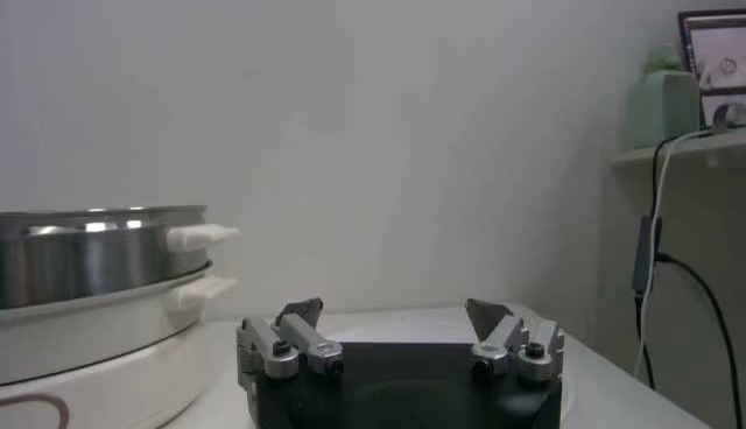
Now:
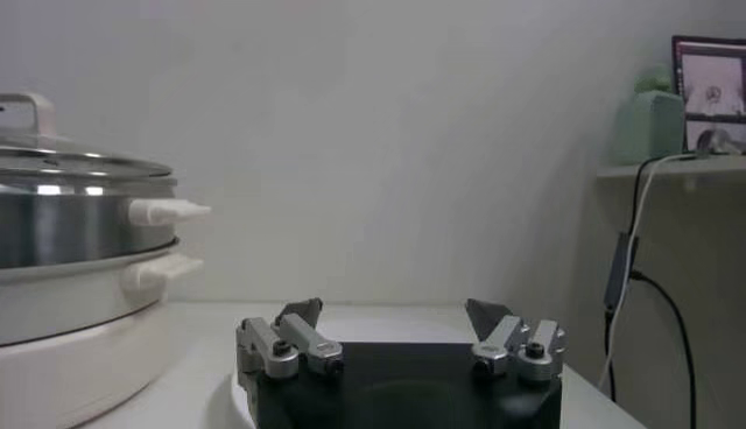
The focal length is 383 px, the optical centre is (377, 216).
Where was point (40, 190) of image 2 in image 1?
[87, 228]
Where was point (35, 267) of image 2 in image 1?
[87, 298]
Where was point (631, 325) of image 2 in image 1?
[663, 309]
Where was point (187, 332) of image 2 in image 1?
[224, 348]
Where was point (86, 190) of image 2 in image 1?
[128, 224]
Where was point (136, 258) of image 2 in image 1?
[176, 282]
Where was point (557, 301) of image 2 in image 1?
[584, 290]
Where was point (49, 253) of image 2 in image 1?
[98, 284]
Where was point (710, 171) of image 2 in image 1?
[729, 147]
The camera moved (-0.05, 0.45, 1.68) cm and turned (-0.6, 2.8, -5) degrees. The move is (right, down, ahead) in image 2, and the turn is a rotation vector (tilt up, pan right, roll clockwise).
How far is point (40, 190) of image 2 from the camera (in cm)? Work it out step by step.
Same point in image 1: (87, 228)
Lens distortion: small
Without the rotation = (87, 228) rotated by (0.6, -2.8, 5) degrees = (57, 197)
Disparity in x = 57 − 40 = 17 px
Pixels from centre = 57 − 377 = -320 px
Depth = (focal length × move right − pixels from centre × move ahead) ÷ disparity = (383 × (-0.05) − (-320) × 1.68) ÷ 17 = (-19.15 − (-537.6)) ÷ 17 = 518.45 ÷ 17 = 30.5 cm
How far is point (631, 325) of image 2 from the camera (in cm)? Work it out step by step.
Same point in image 1: (663, 309)
Lens distortion: small
Without the rotation = (663, 309) rotated by (0.6, -2.8, 5) degrees = (626, 325)
Disparity in x = 626 − 631 = -5 px, too small to triangulate
Depth ≈ 86.3 cm
